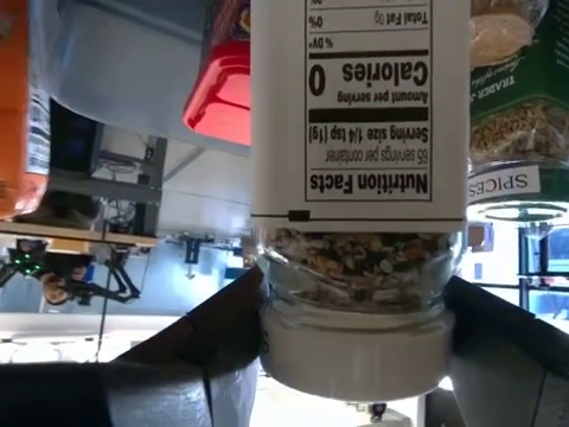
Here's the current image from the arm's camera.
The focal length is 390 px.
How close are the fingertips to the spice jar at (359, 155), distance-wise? It measures 4.7 centimetres.
